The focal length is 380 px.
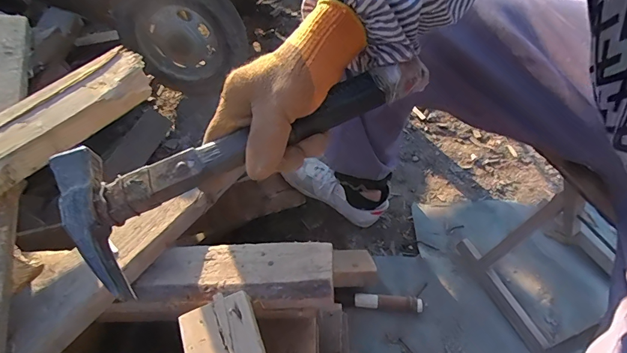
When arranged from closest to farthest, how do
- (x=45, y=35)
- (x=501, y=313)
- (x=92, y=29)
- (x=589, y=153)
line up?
1. (x=589, y=153)
2. (x=501, y=313)
3. (x=45, y=35)
4. (x=92, y=29)

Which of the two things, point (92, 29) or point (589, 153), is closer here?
point (589, 153)

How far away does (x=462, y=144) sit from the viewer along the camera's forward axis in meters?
1.02

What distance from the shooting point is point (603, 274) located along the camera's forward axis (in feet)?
2.49

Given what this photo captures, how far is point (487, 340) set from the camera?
71.2cm

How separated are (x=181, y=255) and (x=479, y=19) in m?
0.50

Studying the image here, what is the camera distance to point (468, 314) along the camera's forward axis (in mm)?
743

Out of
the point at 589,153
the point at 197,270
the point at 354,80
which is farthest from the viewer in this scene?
the point at 197,270

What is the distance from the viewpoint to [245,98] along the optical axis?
0.32 metres

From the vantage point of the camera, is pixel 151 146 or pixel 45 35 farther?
pixel 151 146

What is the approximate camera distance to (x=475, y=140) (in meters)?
1.03

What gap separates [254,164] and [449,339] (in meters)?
0.60

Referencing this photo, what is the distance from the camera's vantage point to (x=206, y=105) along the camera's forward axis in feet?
4.14

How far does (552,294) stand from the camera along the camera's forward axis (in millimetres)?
744

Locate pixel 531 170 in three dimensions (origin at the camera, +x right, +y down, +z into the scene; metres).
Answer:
(0.539, -0.014, 0.939)

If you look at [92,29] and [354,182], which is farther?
[92,29]

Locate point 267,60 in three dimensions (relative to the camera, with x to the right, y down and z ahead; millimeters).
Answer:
(-39, -98, 322)

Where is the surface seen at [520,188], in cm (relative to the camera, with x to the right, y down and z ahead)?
(49.6, 2.8, 91.1)

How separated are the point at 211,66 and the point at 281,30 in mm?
379

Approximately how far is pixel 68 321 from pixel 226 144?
1.004 feet

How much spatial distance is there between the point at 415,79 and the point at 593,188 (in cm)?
24.8

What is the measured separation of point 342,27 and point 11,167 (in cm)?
38.2

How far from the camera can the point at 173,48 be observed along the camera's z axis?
3.847 ft
